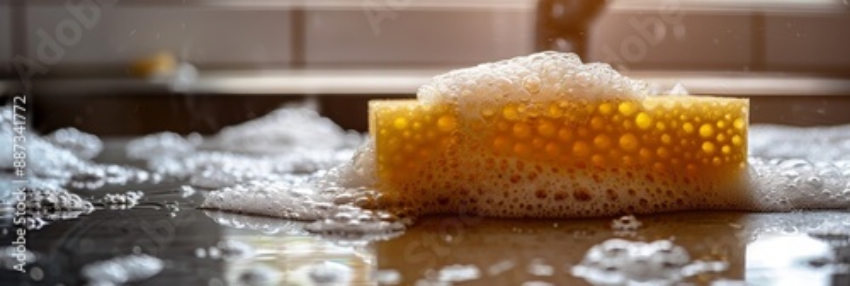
Prompt: Depth reading at the spot at column 589, row 102 (inches)? No need to be exact.
Response: Around 20 inches

Prompt: Compute the depth of the yellow sponge at column 556, row 147 in camera coordinates. In inches, please. No need to be exact.
Response: Around 20 inches

Prompt: Distance, the yellow sponge at column 556, row 147 to the spot at column 672, row 29 (inches)? No need to be exact.
Response: Around 9 inches

Prompt: How far is the spot at column 629, row 24 away from the spot at column 589, row 102 (inches)? No need to be exact.
Response: Around 7 inches

Prompt: Please tell me the depth of the spot at column 629, row 24 as seen from the camera. In inches, please. No need to be exact.
Response: Around 27 inches

Prompt: How far off is the spot at column 696, row 63 from whoever took this picture (inches)? No need to be exact.
Response: Around 28 inches

